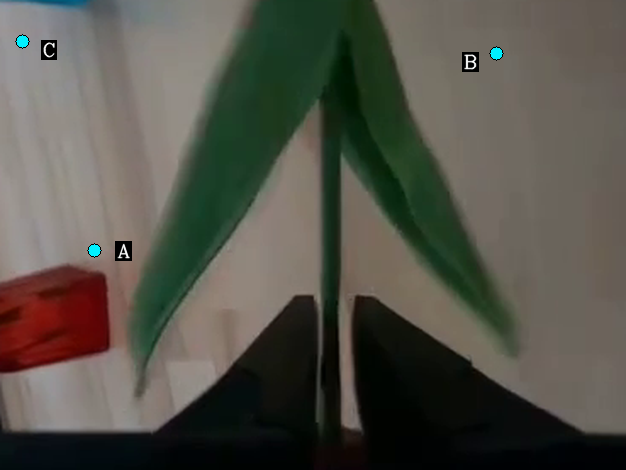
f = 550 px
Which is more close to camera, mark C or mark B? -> Mark B.
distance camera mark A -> 34.8 cm.
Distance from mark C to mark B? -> 32.9 cm.
